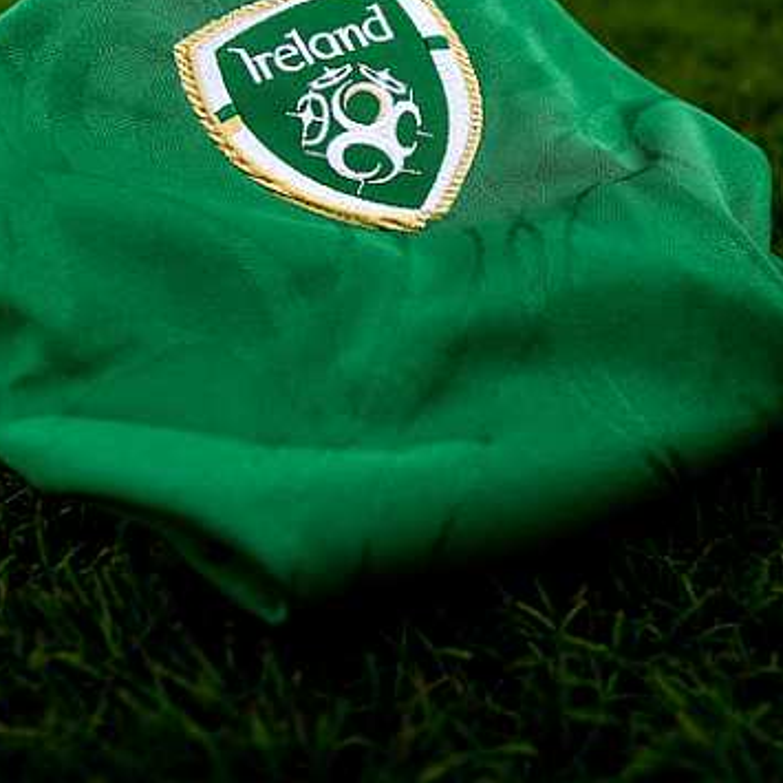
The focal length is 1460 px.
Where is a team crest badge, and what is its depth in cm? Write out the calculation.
Pixel: (340, 98)
Endpoints: (179, 43), (475, 148)
Size in pixels = √((475 − 179)² + (148 − 43)²) = 314 px
Physical size ≈ 8.4 cm
Distance = focal length × physical size ÷ size in pixels = 1460 × 8.4 ÷ 314 = 39.1 cm
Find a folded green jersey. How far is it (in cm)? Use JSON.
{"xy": [345, 250], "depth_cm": 35.9}
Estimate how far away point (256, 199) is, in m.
0.37
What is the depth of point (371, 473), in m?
0.32
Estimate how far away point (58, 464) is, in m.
0.33
